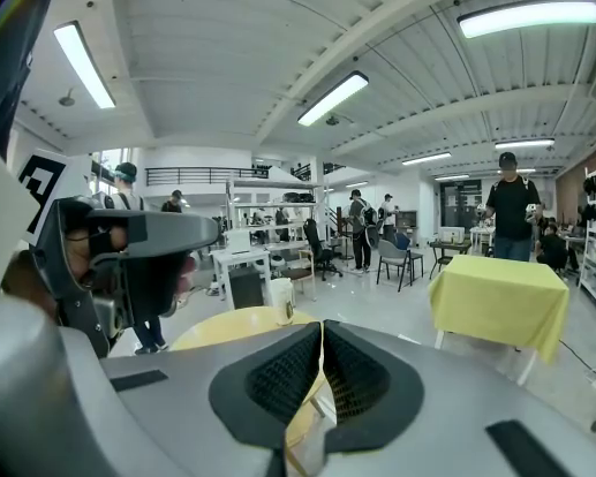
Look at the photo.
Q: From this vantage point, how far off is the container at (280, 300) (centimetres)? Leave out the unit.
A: 65.8
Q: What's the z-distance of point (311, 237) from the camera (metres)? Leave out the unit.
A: 3.046
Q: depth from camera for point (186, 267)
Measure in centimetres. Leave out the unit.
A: 15.8
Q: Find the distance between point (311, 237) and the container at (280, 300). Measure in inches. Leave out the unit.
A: 95.3
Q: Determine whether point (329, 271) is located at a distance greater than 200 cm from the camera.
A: yes
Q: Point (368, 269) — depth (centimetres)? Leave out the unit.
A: 344.7
